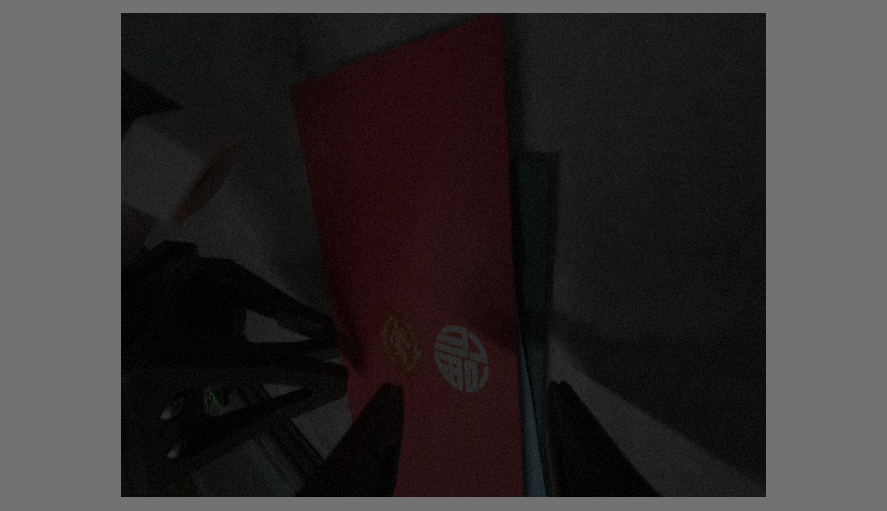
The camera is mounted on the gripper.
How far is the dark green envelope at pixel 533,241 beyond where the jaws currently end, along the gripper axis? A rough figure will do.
Still 0.03 m.

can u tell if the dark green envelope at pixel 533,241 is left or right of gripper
That's right.

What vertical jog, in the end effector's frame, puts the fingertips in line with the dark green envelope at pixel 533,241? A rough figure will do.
Shift 0.04 m up to line up.

